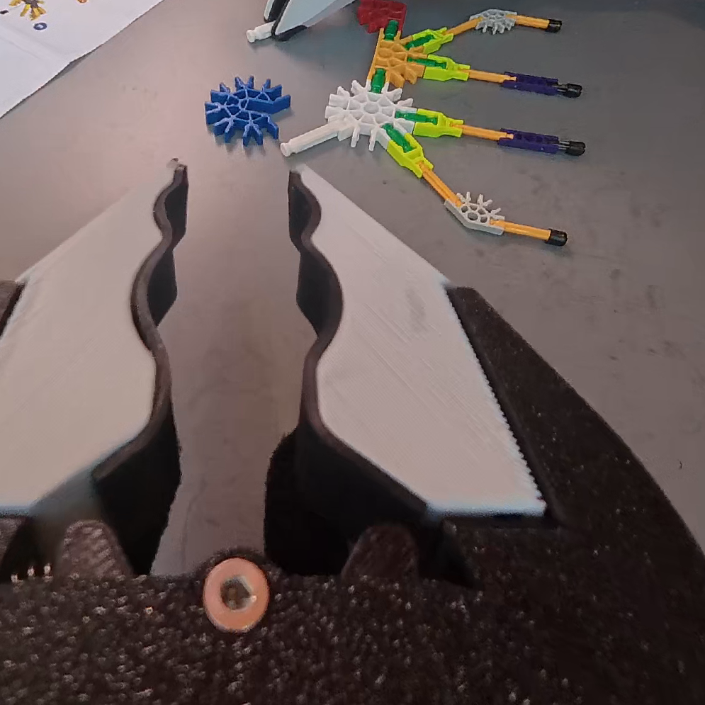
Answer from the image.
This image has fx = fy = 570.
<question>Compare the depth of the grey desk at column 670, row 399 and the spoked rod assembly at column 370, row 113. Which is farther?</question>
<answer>The spoked rod assembly.</answer>
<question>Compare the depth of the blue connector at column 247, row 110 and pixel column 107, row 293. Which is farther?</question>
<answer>The blue connector at column 247, row 110.</answer>
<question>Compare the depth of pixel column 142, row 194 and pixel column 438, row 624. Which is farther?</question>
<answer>Pixel column 142, row 194.</answer>
